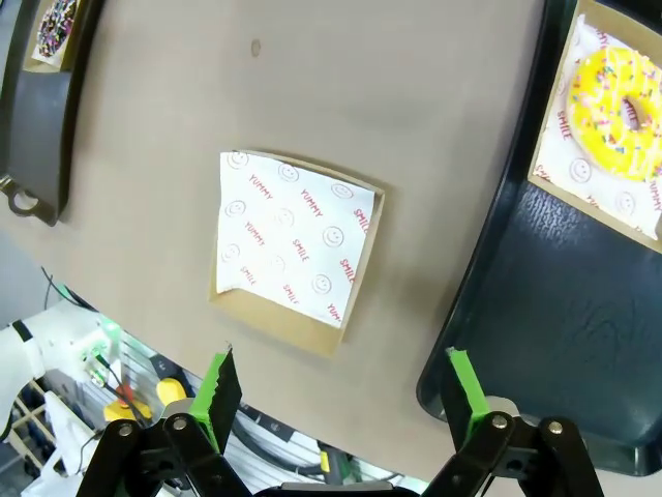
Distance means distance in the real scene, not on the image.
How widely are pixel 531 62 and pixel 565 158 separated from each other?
73 mm

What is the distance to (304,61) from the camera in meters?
0.273

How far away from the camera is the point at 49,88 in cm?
38.3

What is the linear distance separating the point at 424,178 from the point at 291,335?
0.549ft

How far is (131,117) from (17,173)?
0.342 m

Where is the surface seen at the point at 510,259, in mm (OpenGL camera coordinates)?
(129, -2, -258)

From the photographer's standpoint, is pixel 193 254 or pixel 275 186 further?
pixel 193 254

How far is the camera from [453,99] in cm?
24.6

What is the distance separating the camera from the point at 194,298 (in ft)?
1.210

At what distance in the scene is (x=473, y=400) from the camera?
0.100 metres

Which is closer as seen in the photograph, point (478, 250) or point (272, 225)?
point (478, 250)

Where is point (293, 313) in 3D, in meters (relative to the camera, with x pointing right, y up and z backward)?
(-0.037, -0.049, -0.324)

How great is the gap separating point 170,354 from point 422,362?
0.949 feet

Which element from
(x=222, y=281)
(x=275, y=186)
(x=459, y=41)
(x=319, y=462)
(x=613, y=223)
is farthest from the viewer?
(x=319, y=462)

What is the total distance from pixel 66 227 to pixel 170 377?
1.058 ft

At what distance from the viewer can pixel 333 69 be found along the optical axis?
0.877 feet

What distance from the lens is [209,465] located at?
0.244 feet

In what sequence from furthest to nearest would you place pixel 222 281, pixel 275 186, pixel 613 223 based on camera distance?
pixel 222 281 > pixel 275 186 > pixel 613 223

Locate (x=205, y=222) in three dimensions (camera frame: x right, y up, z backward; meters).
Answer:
(-0.124, 0.033, -0.341)

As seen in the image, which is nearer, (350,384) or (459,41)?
(459,41)

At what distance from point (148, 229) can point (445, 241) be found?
11.82 inches

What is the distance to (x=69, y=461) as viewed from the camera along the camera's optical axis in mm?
741

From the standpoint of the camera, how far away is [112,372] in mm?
639
